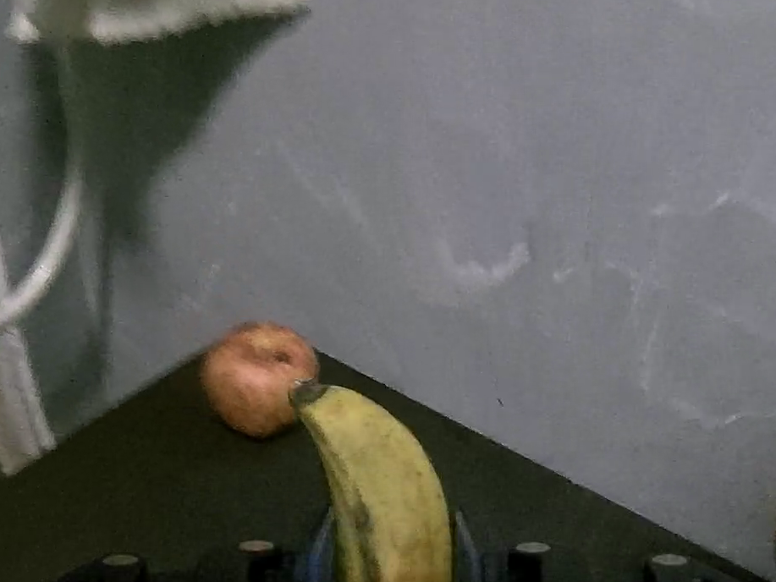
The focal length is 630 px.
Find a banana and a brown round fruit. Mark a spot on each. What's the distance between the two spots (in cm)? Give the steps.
Banana: at (395, 551), depth: about 13.9 cm
Brown round fruit: at (250, 372), depth: about 33.9 cm
Gap across the image: about 9.0 cm
Depth gap = 33.9 - 13.9 = 20.0 cm
Straight-line distance = sqrt(gap across the image^2 + depth gap^2) = sqrt(9.0^2 + 20.0^2) = 21.9 cm
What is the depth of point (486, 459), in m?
0.382
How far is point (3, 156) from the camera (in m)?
0.455
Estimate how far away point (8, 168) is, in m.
0.465
